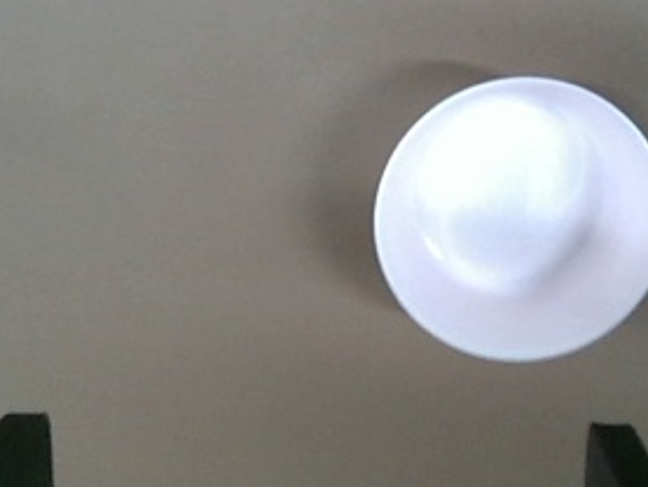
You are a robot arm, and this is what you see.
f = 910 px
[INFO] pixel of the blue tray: no blue tray visible
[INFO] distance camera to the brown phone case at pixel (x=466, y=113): brown phone case not found
[INFO] the pink bowl at pixel (x=522, y=218) camera depth: 405 mm
[INFO] camera range to the point at (x=394, y=71): 392 mm
[INFO] depth of the point at (x=200, y=446): 456 mm
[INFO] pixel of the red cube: not in this picture
